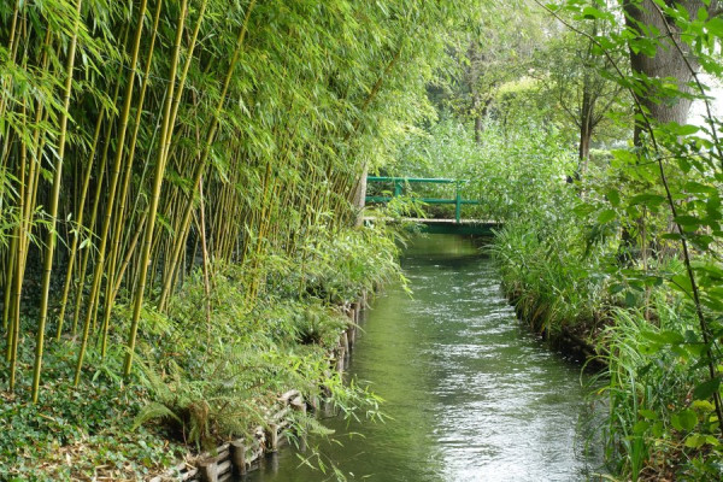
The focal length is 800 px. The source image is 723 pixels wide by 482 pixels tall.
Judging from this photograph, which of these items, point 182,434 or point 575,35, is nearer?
point 182,434

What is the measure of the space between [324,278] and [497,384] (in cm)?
172

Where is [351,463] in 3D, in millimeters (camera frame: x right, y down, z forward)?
(-51, 1101, 3967)

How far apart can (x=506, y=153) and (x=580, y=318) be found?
540cm

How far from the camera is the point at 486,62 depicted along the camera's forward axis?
17.5 meters

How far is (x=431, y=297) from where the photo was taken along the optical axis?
843cm

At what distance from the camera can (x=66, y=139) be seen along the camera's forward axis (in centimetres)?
340

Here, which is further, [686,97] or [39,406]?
[39,406]

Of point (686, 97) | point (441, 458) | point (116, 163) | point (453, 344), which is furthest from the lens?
point (453, 344)

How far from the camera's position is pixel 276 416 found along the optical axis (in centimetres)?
404

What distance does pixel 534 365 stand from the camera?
5.89 meters

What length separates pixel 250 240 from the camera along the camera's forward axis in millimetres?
5383

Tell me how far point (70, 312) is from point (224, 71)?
1.70 meters

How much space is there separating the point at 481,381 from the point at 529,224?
3.47 metres

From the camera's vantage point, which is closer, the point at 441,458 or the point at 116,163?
the point at 116,163

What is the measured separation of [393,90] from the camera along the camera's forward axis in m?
6.59

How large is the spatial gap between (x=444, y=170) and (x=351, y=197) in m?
6.82

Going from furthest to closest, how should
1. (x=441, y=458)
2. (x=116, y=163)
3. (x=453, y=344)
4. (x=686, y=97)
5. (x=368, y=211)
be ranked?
(x=368, y=211)
(x=453, y=344)
(x=441, y=458)
(x=116, y=163)
(x=686, y=97)

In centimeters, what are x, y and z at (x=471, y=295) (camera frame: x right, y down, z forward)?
(118, 58, 854)

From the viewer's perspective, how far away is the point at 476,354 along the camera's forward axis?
20.2 feet

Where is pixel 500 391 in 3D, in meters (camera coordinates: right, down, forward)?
(0.91, 0.98, 5.22)

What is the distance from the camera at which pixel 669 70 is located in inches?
250

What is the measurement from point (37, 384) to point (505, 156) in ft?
28.3
